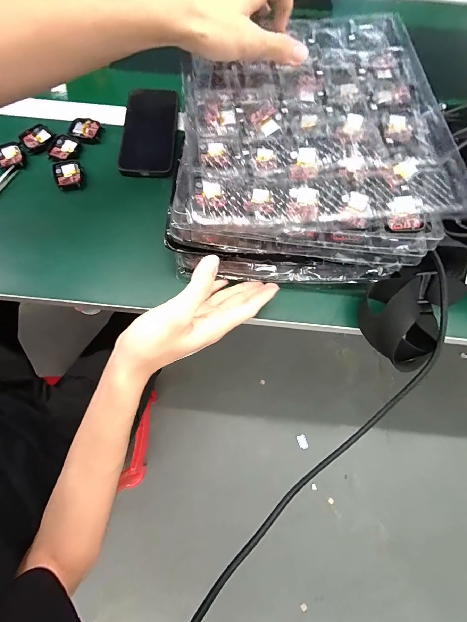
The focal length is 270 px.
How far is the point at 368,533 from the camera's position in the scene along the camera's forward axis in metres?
0.895

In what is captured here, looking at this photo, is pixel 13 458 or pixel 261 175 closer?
pixel 261 175

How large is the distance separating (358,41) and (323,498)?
1.118m

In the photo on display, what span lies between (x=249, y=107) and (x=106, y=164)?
0.222m

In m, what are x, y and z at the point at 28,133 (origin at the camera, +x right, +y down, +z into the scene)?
(-0.307, -0.264, 0.388)

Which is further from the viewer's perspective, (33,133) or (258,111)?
(33,133)

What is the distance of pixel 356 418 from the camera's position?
36.66 inches

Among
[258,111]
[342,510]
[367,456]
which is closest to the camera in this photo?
[258,111]

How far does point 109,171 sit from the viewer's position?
0.391 m

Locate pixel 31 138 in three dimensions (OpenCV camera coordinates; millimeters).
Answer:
(-302, -254, 386)

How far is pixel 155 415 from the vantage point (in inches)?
38.63

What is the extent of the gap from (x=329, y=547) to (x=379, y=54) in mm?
1229

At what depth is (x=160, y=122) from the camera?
395 millimetres

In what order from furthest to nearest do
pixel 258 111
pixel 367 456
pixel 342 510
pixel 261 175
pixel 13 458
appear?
pixel 367 456 → pixel 342 510 → pixel 13 458 → pixel 258 111 → pixel 261 175

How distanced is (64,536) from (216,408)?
2.489ft

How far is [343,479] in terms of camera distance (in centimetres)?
94.1

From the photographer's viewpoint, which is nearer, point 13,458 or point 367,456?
point 13,458

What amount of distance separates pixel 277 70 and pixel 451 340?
0.384 metres

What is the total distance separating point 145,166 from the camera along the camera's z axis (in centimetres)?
38.3

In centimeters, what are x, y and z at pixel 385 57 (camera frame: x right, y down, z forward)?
(18.0, -30.5, 34.9)

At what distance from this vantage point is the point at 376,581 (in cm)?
101.0

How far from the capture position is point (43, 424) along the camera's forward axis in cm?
42.2
